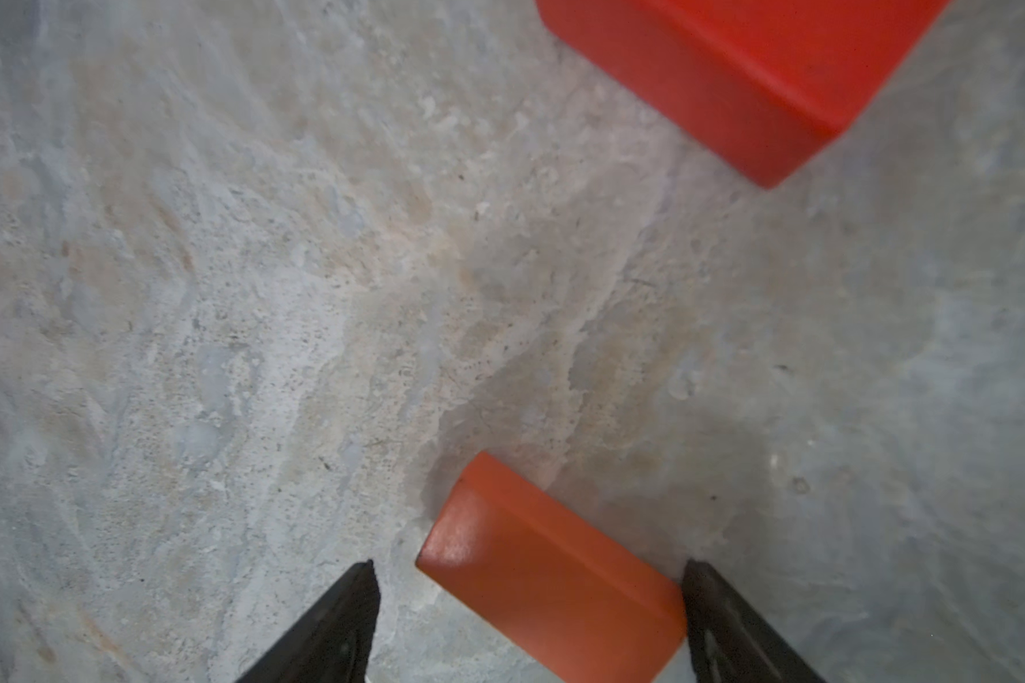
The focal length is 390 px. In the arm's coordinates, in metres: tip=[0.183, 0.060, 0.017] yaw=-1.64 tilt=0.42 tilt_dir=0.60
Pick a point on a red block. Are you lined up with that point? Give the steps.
Red block: at (761, 69)
Where the gripper would land: (523, 587)
Gap right in the picture ≈ 0.040 m
Gap up in the picture ≈ 0.094 m
Picture right, in the arm's axes = (cos(yaw), sin(yaw)) = (cos(-1.64), sin(-1.64)) = (-0.069, -0.998)
Picture up, in the arm's axes = (-sin(yaw), cos(yaw)) = (0.998, -0.069)
Move = gap right × picture right + gap up × picture up = 0.040 × (-0.069, -0.998) + 0.094 × (0.998, -0.069) = (0.091, -0.046) m
Goal = tip + move = (0.183, 0.060) + (0.091, -0.046) = (0.274, 0.014) m
Length of the move = √(0.091² + (-0.046)²) = 0.102 m
Lined up (within 0.02 m)? 0.102 ≥ 0.02, so no
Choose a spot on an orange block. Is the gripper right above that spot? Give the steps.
Orange block: at (557, 585)
Where the gripper would land: (523, 587)
Gap right in the picture ≈ 0.009 m
Gap up in the picture ≈ 0.004 m
Picture right, in the arm's axes = (cos(yaw), sin(yaw)) = (cos(-1.64), sin(-1.64)) = (-0.069, -0.998)
Picture up, in the arm's axes = (-sin(yaw), cos(yaw)) = (0.998, -0.069)
Move = gap right × picture right + gap up × picture up = 0.009 × (-0.069, -0.998) + 0.004 × (0.998, -0.069) = (0.003, -0.009) m
Goal = tip + move = (0.183, 0.060) + (0.003, -0.009) = (0.186, 0.051) m
Length of the move = √(0.003² + (-0.009)²) = 0.009 m
Lined up (within 0.02 m)? 0.009 < 0.02, so yes
